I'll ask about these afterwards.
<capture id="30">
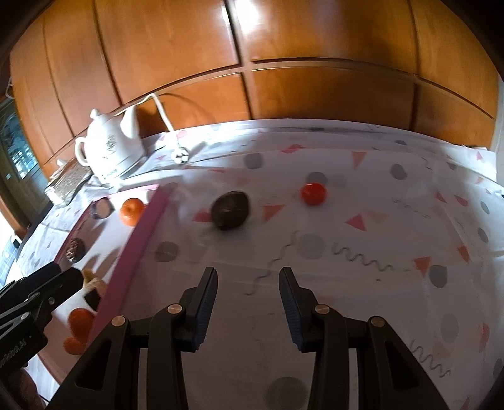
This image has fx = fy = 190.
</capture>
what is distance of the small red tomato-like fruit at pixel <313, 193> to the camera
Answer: Approximately 21.5 centimetres.
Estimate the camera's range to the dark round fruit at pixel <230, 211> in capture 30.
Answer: Roughly 20.4 centimetres.
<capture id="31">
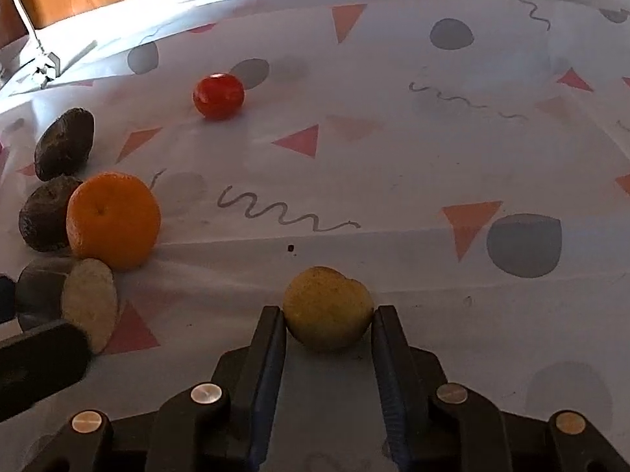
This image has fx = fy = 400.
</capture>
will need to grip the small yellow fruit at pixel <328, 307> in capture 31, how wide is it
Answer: Something like 2.7 centimetres.
